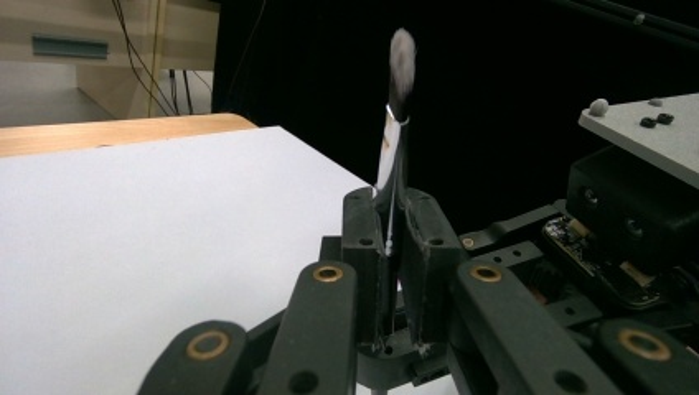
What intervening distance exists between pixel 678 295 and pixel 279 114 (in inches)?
56.52

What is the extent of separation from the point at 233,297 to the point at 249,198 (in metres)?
0.143

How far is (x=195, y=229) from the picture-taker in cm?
32.7

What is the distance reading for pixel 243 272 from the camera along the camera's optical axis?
0.303 m

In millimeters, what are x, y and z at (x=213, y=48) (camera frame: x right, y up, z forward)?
(-623, 684, 1628)

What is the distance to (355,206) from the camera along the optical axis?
9.6 centimetres

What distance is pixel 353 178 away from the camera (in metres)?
0.529

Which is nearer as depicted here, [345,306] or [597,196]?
[345,306]

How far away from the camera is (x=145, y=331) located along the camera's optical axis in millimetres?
232

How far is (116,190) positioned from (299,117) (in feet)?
3.610

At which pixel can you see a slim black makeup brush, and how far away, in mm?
(399,124), 84 mm

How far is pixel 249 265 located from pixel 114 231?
0.372 feet

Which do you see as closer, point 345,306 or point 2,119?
point 345,306

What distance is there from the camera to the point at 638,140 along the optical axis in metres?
0.120

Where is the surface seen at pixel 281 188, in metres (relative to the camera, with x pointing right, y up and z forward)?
(-0.084, 0.011, 0.437)

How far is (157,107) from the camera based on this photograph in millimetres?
1554

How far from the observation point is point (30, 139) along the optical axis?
38.8 cm
